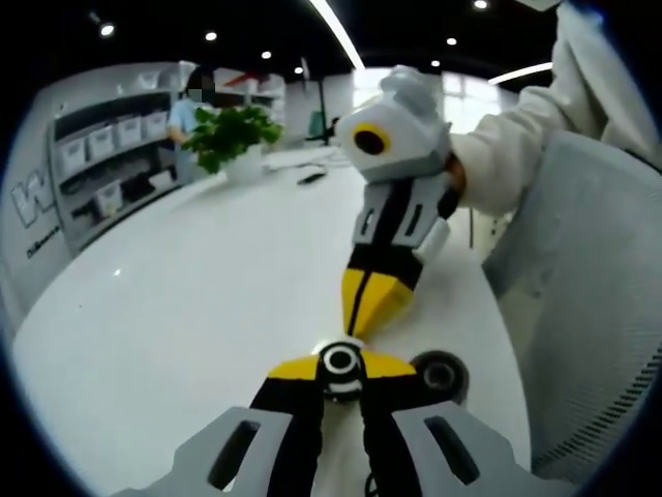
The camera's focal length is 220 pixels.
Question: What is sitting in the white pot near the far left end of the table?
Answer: A leafy green plant

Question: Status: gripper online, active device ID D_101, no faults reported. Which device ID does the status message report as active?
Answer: D_101

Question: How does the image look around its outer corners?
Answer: The corners are dark and the view is curved, as with a fisheye lens.

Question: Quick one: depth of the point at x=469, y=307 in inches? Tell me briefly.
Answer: Roughly 6.6 inches.

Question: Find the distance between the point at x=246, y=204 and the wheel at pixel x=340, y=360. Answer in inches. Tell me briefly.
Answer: Somewhere around 17.3 inches.

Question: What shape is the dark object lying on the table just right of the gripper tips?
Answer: Round, like a ring

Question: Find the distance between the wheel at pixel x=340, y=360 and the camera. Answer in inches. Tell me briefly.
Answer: 4.7 inches.

